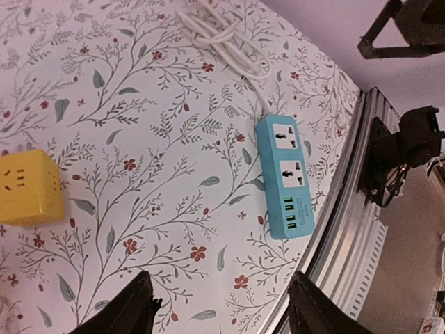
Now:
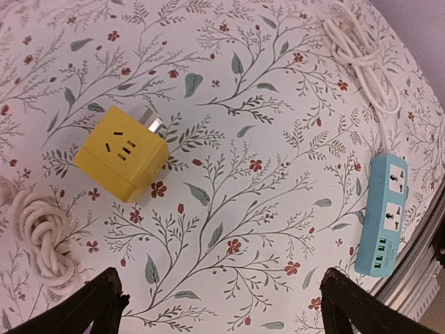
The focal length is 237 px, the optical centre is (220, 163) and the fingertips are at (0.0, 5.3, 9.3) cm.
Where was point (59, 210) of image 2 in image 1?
out of view
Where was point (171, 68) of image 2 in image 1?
[42, 100]
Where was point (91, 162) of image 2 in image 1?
out of view
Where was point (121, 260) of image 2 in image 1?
[38, 286]
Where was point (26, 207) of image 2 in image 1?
out of view
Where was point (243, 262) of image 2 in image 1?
[144, 259]
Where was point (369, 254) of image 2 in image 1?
[280, 217]
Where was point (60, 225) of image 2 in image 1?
out of view
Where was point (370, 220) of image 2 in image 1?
[270, 185]
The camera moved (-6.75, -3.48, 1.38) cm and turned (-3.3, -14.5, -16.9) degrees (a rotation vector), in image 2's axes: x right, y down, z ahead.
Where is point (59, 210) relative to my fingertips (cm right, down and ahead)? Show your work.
In image 1: out of view, so can't triangulate
Depth ≈ 19.0 cm
Right of the camera ≈ -15.6 cm
Down from the camera ≈ 4.6 cm
Offset = (right, down, depth) - fingertips = (-15.6, 4.6, 19.0) - (0.0, 5.3, 9.3) = (-15.6, -0.7, 9.7) cm
Would the fingertips close on that exact spot? no
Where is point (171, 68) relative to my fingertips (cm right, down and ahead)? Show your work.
In image 1: (42, 100)
Lens distortion: too large to triangulate
Depth ≈ 25.4 cm
Right of the camera ≈ -5.6 cm
Down from the camera ≈ -10.9 cm
Offset = (right, down, depth) - fingertips = (-5.6, -10.9, 25.4) - (0.0, 5.3, 9.3) = (-5.6, -16.2, 16.1) cm
Would the fingertips close on that exact spot? no
